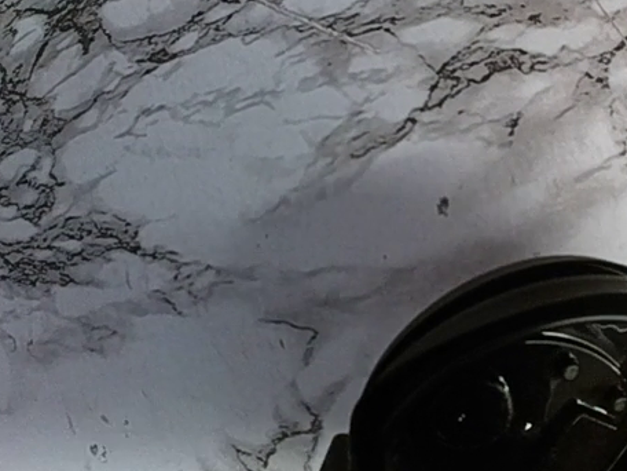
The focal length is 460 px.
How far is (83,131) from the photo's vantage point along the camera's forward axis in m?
0.142

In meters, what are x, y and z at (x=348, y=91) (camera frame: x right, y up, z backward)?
(0.010, 0.041, -0.130)

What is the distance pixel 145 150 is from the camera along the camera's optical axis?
0.139m

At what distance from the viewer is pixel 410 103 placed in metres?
0.127

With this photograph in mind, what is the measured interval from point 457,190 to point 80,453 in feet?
0.523

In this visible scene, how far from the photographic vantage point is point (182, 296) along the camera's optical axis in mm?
138

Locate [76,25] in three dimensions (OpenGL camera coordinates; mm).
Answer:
(-88, 74, -143)

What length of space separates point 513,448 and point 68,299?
14.1cm

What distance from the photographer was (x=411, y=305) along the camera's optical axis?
0.421 feet

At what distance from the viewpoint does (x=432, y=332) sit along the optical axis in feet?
0.265

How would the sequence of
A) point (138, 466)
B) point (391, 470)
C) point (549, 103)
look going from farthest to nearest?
point (138, 466), point (549, 103), point (391, 470)

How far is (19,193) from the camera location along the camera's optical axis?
0.480 feet

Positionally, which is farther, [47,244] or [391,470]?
[47,244]

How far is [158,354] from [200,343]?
15 millimetres

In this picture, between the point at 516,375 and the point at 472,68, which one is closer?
the point at 516,375

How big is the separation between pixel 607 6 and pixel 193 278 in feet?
0.522

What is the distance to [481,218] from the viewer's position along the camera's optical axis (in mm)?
125

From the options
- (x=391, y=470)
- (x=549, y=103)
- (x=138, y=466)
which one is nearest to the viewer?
(x=391, y=470)

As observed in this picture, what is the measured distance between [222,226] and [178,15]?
7.1 centimetres

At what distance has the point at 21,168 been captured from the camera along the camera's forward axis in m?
0.146

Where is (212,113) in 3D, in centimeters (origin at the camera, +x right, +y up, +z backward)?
(-3.1, 3.6, -13.5)

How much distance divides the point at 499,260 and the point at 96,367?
133mm

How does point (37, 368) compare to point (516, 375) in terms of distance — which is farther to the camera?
point (37, 368)
